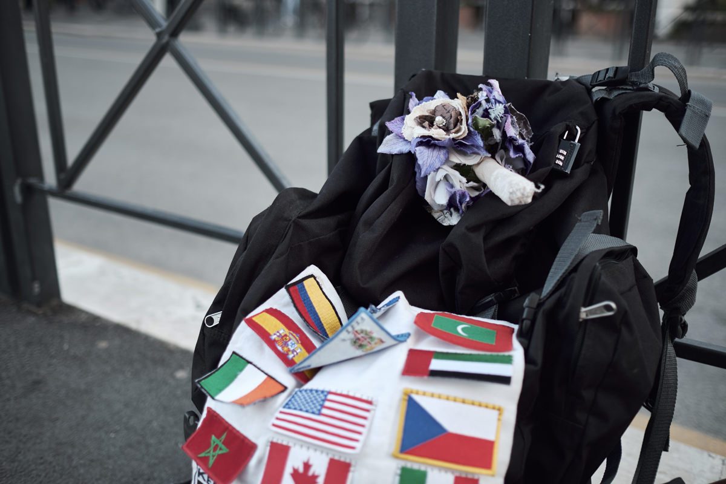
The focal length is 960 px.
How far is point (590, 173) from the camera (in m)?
0.907
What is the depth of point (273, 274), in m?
0.894
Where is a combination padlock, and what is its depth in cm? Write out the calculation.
Pixel: (567, 152)
Edges: (560, 170), (576, 126)
Span in pixels = √((576 − 560)² + (170 − 126)²) = 47 px
True span ≈ 4.3 cm
Distance = focal length × true span ÷ span in pixels = 960 × 4.3 ÷ 47 = 87.8 cm
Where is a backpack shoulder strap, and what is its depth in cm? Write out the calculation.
Pixel: (694, 139)
Edges: (645, 68), (682, 291)
Span in pixels = √((682 − 645)² + (291 − 68)²) = 226 px
True span ≈ 21.3 cm
Distance = focal length × true span ÷ span in pixels = 960 × 21.3 ÷ 226 = 90.5 cm
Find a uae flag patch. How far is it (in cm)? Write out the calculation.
Pixel: (460, 365)
Edges: (405, 363), (511, 368)
Span in pixels = √((511 − 405)² + (368 − 363)²) = 106 px
True span ≈ 8.7 cm
Distance = focal length × true span ÷ span in pixels = 960 × 8.7 ÷ 106 = 78.8 cm
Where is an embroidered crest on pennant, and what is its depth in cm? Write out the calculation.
Pixel: (352, 342)
Edges: (290, 369), (409, 333)
Span in pixels = √((409 − 290)² + (369 − 333)²) = 124 px
True span ≈ 10.5 cm
Distance = focal length × true span ÷ span in pixels = 960 × 10.5 ÷ 124 = 81.3 cm
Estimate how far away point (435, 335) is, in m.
0.802
